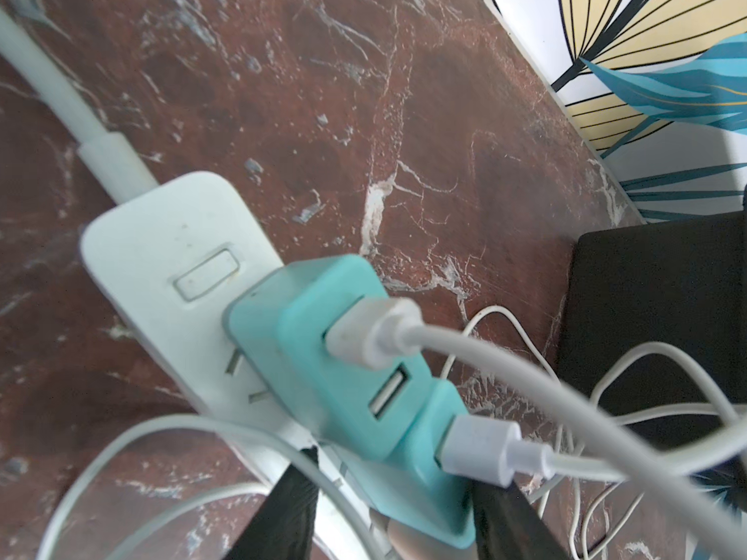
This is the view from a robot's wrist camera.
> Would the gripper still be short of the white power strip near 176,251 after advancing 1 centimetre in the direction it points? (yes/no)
Yes.
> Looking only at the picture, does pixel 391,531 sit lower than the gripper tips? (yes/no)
Yes.
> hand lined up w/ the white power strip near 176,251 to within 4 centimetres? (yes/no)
No.
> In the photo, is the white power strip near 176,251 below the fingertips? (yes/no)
No.
